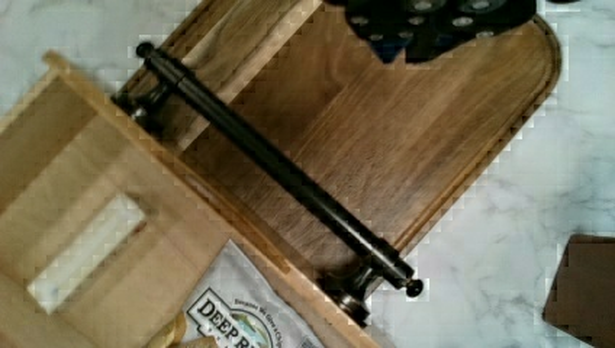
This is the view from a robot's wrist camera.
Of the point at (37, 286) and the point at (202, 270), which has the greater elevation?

the point at (37, 286)

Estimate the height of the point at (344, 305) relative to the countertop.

~9.8 centimeters

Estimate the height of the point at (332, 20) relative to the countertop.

~0.0 centimeters

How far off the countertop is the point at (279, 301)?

~4.4 centimeters

